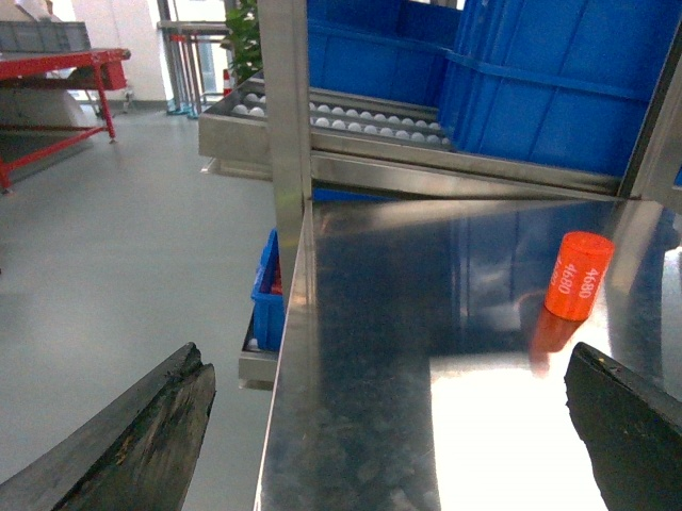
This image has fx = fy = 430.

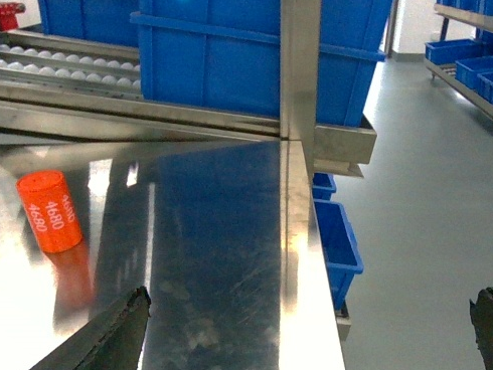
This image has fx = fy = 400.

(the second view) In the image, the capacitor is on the left.
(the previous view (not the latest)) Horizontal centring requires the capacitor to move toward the left.
